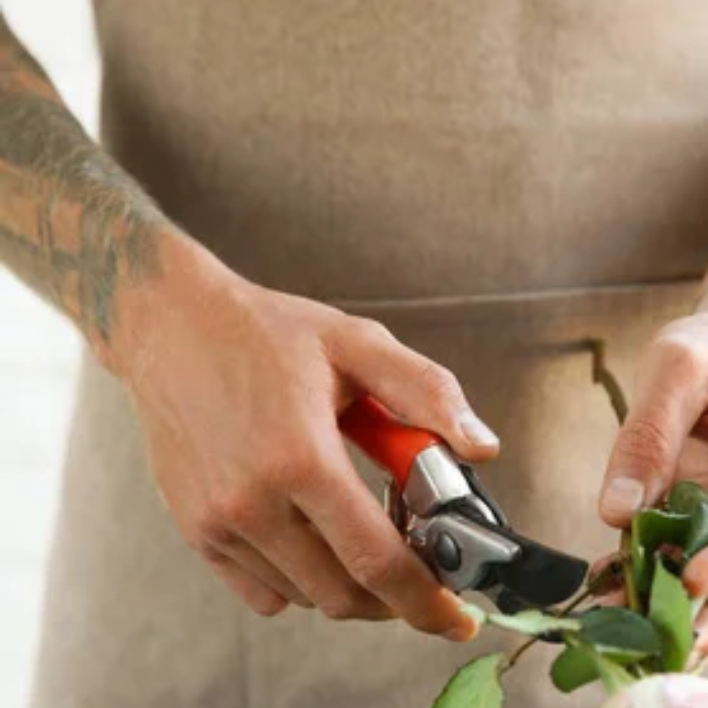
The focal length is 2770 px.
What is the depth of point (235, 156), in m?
1.45
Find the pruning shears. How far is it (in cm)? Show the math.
Pixel: (457, 515)
Edges: (347, 411), (556, 604)
Size in pixels = sqrt((556 - 347)^2 + (604 - 411)^2) = 284 px
Actual size: about 11.8 cm
Depth = focal length * actual size / size in pixels = 2770 * 11.8 / 284 = 115.1 cm
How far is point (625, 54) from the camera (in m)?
1.47
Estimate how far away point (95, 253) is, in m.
1.32
